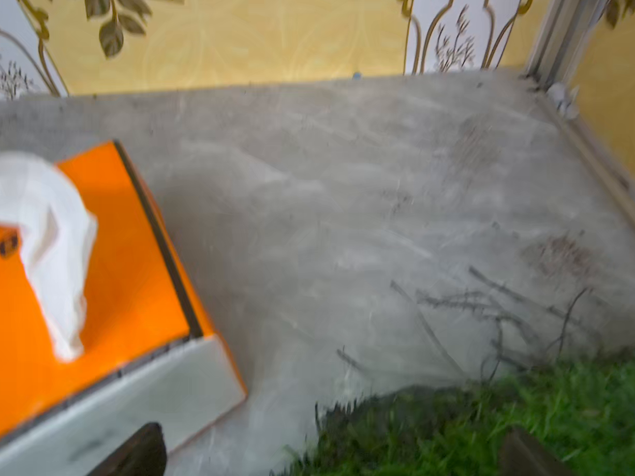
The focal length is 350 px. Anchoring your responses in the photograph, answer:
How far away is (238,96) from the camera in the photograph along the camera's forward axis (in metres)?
0.426

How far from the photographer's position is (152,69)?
1.531 ft

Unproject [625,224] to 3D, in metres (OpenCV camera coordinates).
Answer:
(0.243, -0.010, 0.269)

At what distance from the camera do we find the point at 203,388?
15.7 centimetres

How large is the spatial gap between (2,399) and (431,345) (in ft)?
0.653

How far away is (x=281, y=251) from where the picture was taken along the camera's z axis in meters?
0.265

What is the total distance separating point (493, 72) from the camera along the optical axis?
0.437 metres

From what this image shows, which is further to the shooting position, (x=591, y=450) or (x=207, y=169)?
(x=207, y=169)

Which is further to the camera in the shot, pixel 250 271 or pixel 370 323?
pixel 250 271

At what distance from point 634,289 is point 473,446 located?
0.569ft

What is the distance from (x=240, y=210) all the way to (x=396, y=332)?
15.9cm

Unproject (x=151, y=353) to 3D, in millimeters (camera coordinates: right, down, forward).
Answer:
(-62, 41, 132)

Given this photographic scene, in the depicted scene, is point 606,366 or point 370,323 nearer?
point 606,366

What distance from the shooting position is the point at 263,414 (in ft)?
0.622

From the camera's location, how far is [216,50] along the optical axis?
45.9 centimetres

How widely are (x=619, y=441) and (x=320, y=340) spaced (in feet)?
0.479

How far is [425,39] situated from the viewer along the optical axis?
46.0 centimetres
